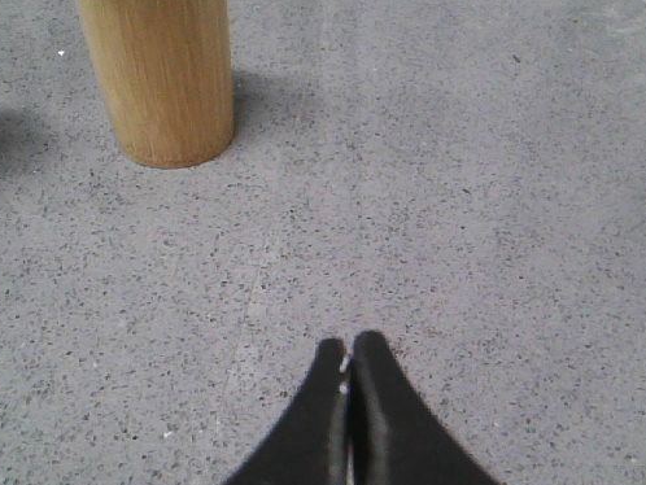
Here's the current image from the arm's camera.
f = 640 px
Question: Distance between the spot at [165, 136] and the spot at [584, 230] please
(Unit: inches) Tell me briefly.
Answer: distance from the spot at [165, 136] to the spot at [584, 230] is roughly 10.5 inches

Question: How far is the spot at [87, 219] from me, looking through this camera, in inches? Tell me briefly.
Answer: The z-distance from the camera to the spot at [87, 219] is 15.1 inches.

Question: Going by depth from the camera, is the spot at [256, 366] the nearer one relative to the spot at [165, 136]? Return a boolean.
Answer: true

